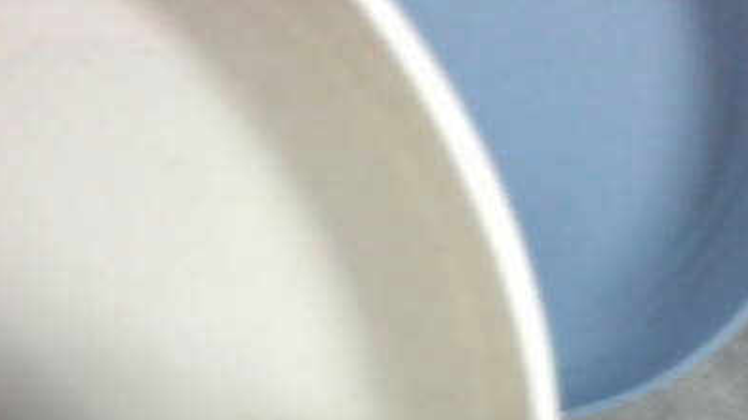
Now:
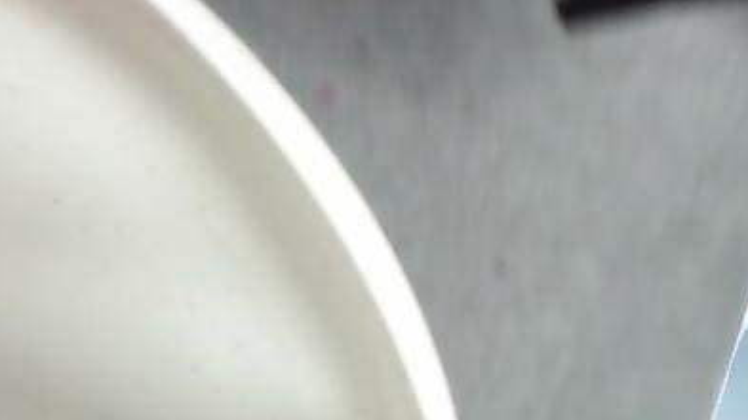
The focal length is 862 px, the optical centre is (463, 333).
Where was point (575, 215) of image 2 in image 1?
out of view
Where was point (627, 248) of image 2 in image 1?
out of view
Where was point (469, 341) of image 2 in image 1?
out of view
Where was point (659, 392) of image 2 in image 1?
out of view
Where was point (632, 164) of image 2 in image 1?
out of view
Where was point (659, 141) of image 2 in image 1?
out of view
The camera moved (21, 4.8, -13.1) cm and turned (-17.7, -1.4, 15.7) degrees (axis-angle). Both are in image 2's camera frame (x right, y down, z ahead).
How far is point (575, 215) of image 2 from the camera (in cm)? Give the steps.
In image 1: out of view, so can't triangulate
Estimated depth ≈ 44.9 cm
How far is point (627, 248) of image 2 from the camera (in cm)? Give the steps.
In image 1: out of view, so can't triangulate
Estimated depth ≈ 44.7 cm
